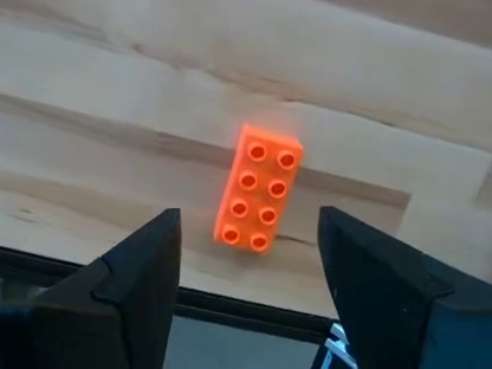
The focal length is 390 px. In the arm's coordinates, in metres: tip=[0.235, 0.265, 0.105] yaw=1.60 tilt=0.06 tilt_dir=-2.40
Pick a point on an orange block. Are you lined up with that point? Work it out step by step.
Orange block: pixel (259, 189)
Spot straight below the gripper: (245, 135)
Gap right in the image ~ 0.008 m
Gap up in the image ~ -0.028 m
Image right, in the arm's axes = (cos(yaw), sin(yaw)) = (cos(1.60), sin(1.60)) = (-0.029, 1.000)
Image up, in the arm's axes = (-sin(yaw), cos(yaw)) = (-1.000, -0.029)
Move = gap right * image right + gap up * image up = 0.008 * (-0.029, 1.000) + (-0.028) * (-1.000, -0.029) = (0.028, 0.009) m
New position = tip + move = (0.235, 0.265) + (0.028, 0.009) = (0.263, 0.274) m
Distance to move = sqrt(0.028**2 + 0.009**2) = 0.029 m
Lined up (within 0.02 m)? 0.029 >= 0.02, so no
